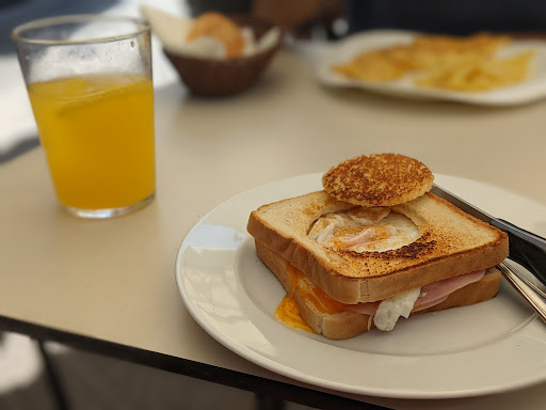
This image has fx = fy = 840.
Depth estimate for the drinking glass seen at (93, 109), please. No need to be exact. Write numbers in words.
Five hundred thirty-three millimetres

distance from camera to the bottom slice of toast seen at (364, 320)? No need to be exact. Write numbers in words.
Four hundred thirty-one millimetres

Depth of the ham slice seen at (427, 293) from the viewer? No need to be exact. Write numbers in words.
Four hundred forty-three millimetres

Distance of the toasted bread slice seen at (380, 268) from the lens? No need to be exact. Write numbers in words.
Four hundred thirty millimetres

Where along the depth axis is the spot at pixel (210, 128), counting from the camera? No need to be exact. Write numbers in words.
Seven hundred fifty-seven millimetres

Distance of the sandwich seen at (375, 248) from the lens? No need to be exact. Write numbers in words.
Four hundred fifty-seven millimetres

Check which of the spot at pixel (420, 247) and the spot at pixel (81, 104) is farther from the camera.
The spot at pixel (81, 104)

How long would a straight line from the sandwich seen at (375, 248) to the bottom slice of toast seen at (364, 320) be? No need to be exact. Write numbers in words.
Forty-five millimetres

